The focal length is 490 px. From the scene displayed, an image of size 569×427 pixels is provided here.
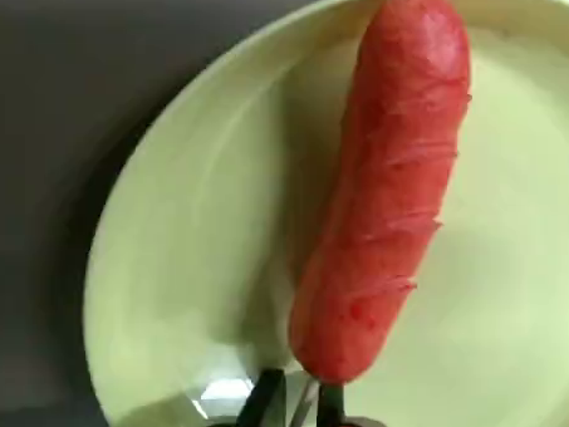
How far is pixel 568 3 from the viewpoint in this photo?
0.11 m

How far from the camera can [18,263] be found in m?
0.14

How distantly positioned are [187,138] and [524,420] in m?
0.15

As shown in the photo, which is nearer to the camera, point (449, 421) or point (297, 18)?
point (297, 18)

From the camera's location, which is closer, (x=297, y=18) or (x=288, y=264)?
(x=297, y=18)

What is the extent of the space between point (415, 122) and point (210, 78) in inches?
1.97

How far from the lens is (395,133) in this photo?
3.87 inches

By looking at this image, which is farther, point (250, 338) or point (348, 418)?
point (250, 338)

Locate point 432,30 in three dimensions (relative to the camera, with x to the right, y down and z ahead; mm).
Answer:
(28, -35, 92)

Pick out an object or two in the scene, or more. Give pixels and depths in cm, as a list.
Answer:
- yellow plate [553, 260]: 14.6 cm

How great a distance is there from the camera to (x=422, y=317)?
0.15 m

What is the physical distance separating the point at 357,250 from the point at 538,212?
0.07 metres

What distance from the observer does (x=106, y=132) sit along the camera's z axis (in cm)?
13.0

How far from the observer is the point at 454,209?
0.14m

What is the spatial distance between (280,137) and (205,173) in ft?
0.07

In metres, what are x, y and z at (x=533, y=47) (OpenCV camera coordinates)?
(0.063, -0.042, 0.120)

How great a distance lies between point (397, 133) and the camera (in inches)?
3.86

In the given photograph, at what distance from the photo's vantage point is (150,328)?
0.14 meters
